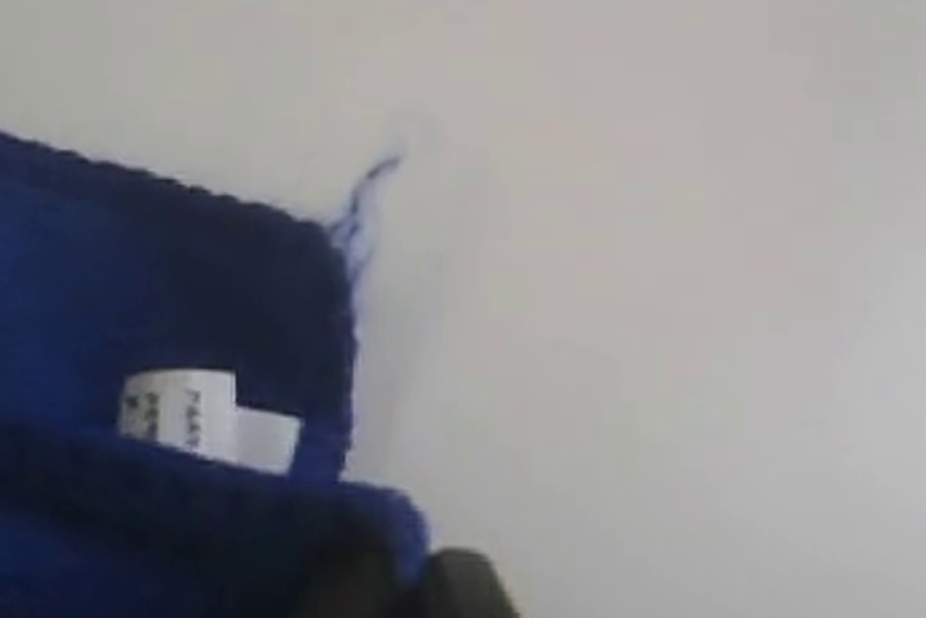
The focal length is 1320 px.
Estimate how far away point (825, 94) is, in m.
0.183
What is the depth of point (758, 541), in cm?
15.4
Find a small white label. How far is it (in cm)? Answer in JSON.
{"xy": [169, 407], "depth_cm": 14.7}
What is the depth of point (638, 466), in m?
0.157
